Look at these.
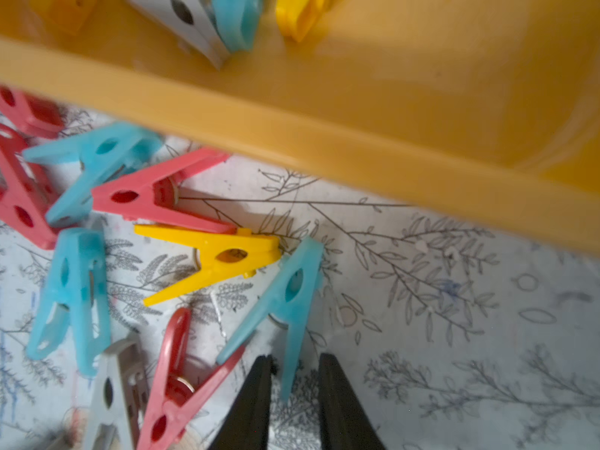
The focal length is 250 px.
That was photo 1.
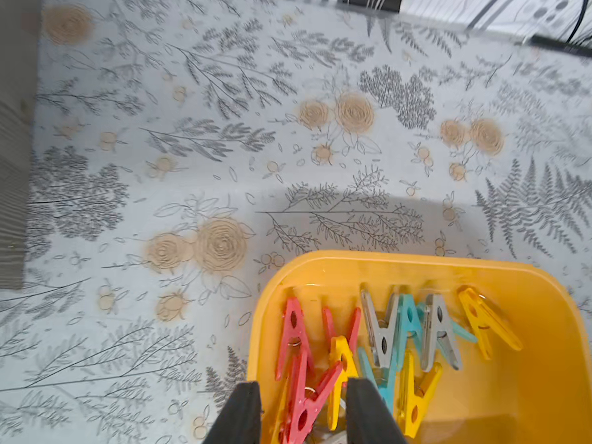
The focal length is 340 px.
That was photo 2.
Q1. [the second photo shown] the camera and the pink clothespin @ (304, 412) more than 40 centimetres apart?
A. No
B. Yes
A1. A

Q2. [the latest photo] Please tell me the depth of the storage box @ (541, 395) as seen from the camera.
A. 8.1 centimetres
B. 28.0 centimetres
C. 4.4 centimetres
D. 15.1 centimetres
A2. B

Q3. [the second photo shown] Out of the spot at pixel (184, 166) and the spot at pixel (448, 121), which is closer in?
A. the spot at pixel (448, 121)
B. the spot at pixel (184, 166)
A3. B

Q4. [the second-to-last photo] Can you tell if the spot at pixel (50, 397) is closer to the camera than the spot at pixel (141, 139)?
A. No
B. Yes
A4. A

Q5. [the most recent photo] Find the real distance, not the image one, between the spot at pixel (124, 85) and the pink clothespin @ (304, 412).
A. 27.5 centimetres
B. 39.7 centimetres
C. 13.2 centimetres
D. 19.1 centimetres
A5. A

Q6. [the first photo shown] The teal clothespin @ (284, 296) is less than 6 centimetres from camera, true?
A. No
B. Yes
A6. A

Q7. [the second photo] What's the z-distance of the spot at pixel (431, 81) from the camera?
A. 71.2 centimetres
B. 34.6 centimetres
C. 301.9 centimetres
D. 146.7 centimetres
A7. B

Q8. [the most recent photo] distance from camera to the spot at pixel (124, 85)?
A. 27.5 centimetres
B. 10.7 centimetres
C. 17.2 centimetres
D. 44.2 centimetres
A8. A

